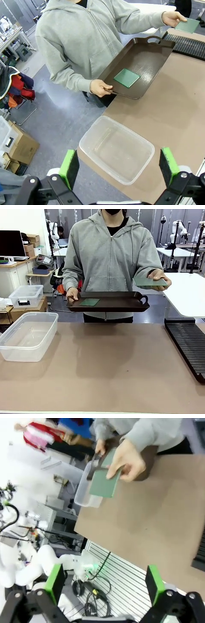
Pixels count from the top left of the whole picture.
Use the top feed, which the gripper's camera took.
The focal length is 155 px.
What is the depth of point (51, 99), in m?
2.45
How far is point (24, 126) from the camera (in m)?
2.33
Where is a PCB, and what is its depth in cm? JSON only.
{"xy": [127, 77], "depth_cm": 75.9}
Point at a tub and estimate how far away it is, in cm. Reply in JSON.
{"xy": [116, 149], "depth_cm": 76.1}
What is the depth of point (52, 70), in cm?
74.2
